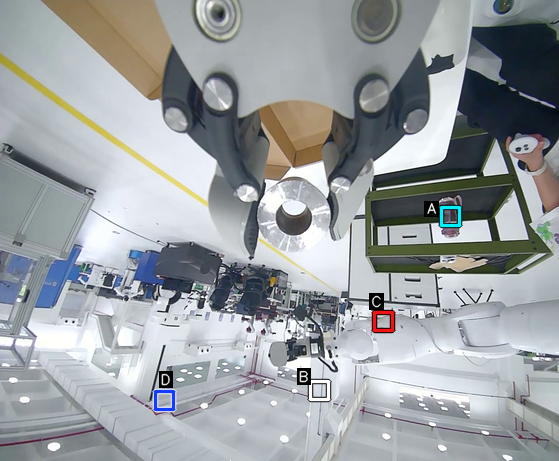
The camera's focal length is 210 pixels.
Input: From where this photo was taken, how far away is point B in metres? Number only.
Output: 4.21
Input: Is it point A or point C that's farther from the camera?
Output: point A
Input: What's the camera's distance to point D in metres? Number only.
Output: 5.19
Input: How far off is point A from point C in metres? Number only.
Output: 0.87
